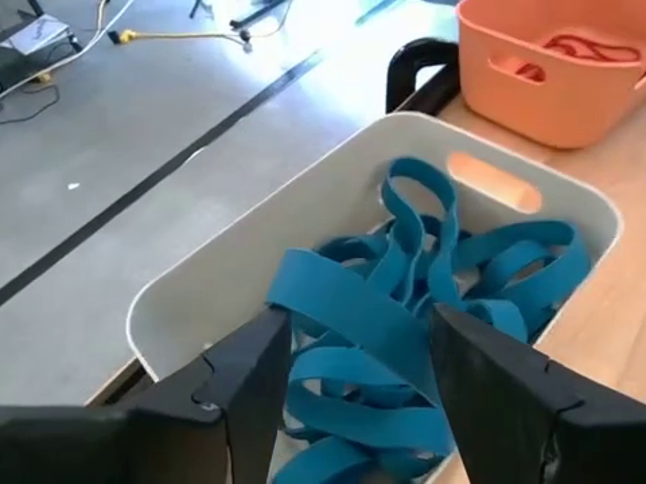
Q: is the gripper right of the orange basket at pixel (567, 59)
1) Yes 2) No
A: 2
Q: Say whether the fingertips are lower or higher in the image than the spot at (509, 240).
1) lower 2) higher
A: 1
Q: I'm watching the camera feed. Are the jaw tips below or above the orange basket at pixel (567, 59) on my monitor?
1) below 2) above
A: 1
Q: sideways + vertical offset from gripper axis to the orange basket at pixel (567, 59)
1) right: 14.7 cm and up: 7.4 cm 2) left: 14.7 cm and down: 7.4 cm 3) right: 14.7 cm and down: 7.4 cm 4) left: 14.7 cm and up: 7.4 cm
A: 1
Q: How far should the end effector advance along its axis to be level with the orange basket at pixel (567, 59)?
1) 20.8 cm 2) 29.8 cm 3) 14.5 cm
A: 1
